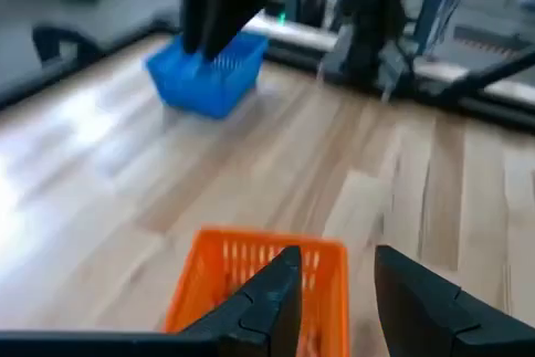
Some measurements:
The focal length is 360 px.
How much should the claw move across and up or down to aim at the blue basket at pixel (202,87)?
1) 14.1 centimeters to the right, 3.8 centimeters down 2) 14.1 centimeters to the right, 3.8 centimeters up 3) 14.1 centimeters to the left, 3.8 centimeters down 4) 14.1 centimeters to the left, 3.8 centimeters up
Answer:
4
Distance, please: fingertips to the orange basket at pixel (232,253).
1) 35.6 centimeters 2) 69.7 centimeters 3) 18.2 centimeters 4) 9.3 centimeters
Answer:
3
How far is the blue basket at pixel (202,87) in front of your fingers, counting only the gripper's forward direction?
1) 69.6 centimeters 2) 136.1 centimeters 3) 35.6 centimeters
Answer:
3
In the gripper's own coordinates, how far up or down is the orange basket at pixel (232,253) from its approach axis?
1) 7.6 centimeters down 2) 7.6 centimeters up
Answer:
1
